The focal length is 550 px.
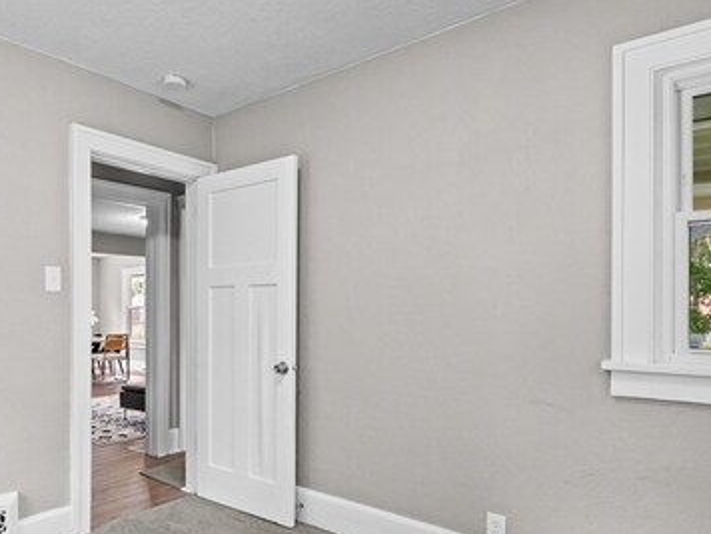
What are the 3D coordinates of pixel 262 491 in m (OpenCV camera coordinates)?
(-0.53, 1.26, 2.91)

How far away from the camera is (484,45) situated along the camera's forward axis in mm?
2598

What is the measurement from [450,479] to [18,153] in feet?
8.23

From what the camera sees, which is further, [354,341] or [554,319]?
[354,341]

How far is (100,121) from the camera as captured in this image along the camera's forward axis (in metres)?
2.82

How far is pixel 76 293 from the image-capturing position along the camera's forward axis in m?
2.59

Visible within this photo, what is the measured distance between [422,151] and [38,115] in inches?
72.9

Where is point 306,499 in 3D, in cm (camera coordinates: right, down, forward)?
(-27, 127, 286)

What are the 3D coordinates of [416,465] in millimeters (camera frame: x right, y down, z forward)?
(276, 944, 2583)

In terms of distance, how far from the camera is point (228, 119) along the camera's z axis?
11.4 feet

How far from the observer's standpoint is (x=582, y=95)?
237cm

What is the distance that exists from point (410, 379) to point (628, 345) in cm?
90

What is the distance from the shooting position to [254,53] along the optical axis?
275 cm

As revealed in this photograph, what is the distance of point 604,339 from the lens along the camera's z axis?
223 centimetres

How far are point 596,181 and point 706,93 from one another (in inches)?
17.1

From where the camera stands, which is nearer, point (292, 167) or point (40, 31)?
point (40, 31)

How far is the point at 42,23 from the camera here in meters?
2.33

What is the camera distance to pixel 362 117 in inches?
115

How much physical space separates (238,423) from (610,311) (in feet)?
6.44

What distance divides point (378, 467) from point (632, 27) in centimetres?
208

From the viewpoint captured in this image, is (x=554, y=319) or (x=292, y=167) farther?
(x=292, y=167)
